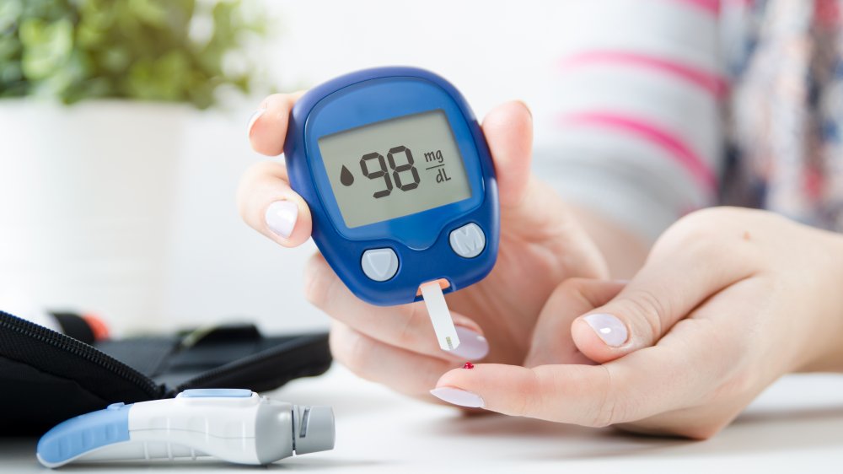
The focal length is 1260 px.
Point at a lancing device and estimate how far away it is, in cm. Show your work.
Pixel: (192, 429)
Endpoints: (38, 442), (331, 422)
Span in pixels = √((331 − 38)² + (442 − 422)²) = 294 px
Physical span ≈ 8.7 cm
Distance from the camera = focal length × physical span / span in pixels = 1260 × 8.7 / 294 = 37.3 cm
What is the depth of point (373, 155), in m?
0.410
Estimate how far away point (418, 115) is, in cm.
41.3
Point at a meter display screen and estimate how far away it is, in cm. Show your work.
Pixel: (394, 167)
Endpoints: (328, 177), (461, 158)
Span in pixels = √((461 − 328)² + (177 − 158)²) = 134 px
Physical span ≈ 4.4 cm
Distance from the camera = focal length × physical span / span in pixels = 1260 × 4.4 / 134 = 41.4 cm
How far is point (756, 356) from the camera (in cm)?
40.7
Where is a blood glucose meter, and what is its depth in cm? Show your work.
Pixel: (395, 181)
Endpoints: (342, 78), (448, 290)
Span in pixels = √((448 − 342)² + (290 − 78)²) = 237 px
Physical span ≈ 7.7 cm
Distance from the camera = focal length × physical span / span in pixels = 1260 × 7.7 / 237 = 40.9 cm
